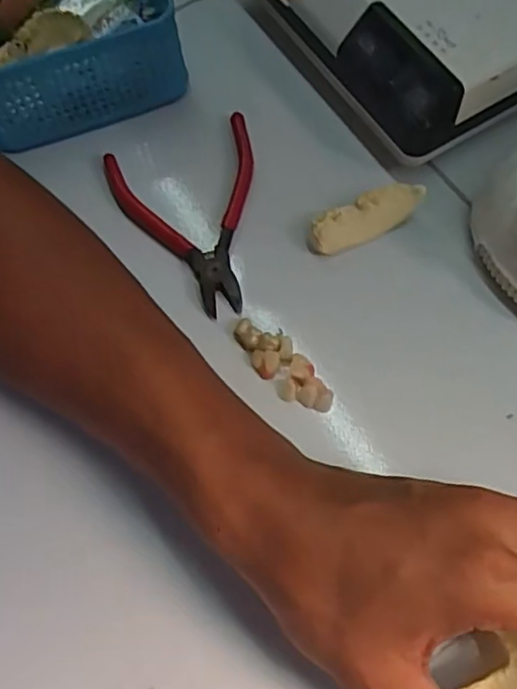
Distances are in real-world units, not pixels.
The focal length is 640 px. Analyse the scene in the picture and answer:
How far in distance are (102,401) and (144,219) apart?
0.402 feet

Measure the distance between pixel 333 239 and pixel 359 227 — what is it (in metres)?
0.016

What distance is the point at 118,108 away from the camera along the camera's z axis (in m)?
0.377

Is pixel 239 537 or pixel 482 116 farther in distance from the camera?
pixel 482 116

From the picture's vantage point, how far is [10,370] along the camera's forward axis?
0.987 ft

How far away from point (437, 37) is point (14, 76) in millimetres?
220

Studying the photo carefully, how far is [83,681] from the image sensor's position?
0.288 meters

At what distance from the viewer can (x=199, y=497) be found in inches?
10.30

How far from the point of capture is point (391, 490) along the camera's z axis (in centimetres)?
25.7

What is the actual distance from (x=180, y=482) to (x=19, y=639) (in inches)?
4.30

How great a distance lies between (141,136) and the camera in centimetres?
39.2

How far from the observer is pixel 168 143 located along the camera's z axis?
15.57 inches

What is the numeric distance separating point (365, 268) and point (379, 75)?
4.33 inches

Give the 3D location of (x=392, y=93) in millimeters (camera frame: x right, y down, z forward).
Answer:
(70, -130, 325)

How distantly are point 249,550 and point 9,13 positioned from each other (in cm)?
34.0

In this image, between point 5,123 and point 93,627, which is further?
point 5,123

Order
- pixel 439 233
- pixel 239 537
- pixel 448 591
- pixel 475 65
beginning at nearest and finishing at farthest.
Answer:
pixel 448 591
pixel 239 537
pixel 475 65
pixel 439 233

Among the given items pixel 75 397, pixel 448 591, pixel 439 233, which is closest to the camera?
pixel 448 591

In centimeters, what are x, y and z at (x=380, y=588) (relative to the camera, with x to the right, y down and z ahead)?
(4.4, 8.7, 23.3)

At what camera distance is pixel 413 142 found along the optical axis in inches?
13.21

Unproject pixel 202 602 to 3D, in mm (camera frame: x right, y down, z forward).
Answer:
(-25, 115, 294)

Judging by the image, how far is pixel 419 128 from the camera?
0.325 meters

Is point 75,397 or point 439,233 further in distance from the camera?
point 439,233
